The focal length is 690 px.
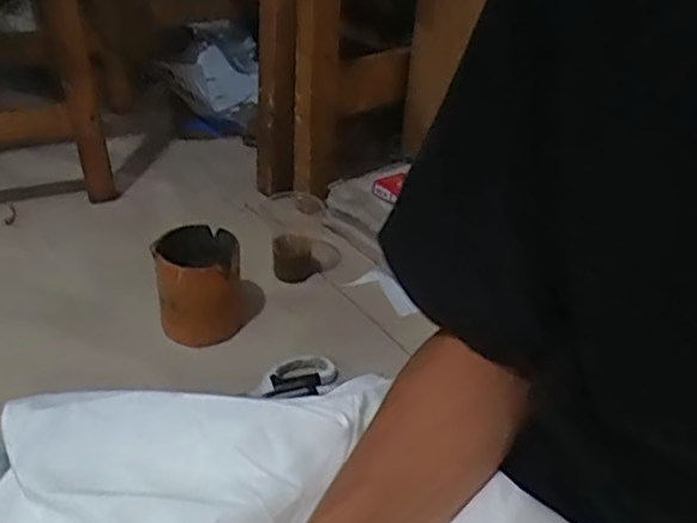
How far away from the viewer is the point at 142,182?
0.98 meters

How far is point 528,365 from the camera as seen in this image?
14.71 inches

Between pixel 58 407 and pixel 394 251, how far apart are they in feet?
0.71

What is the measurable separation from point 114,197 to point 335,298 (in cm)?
35.6

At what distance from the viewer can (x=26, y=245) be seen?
837 mm

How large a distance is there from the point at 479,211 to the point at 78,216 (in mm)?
668

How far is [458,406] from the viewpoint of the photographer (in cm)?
37.0

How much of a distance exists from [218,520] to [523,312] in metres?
0.20

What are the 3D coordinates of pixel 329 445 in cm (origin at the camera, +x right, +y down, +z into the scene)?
(-1.1, 10.9, 40.5)

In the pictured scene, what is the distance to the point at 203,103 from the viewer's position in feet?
3.94

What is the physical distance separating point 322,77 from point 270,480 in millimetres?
595

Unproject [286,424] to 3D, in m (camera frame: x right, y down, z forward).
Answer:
(-0.037, 0.096, 0.405)

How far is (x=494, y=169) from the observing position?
36.0cm

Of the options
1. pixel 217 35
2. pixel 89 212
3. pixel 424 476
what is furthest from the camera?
pixel 217 35

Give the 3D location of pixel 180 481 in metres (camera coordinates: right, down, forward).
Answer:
(-0.091, 0.119, 0.370)

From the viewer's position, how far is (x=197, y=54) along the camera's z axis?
4.429ft

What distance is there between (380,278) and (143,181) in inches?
15.87

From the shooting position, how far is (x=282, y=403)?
1.356 feet

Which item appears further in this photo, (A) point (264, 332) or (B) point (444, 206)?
(A) point (264, 332)

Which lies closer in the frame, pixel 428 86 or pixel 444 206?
pixel 444 206

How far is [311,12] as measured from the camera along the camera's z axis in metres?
0.81

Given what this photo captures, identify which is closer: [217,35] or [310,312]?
[310,312]

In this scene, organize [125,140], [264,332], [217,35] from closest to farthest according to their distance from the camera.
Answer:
[264,332] → [125,140] → [217,35]
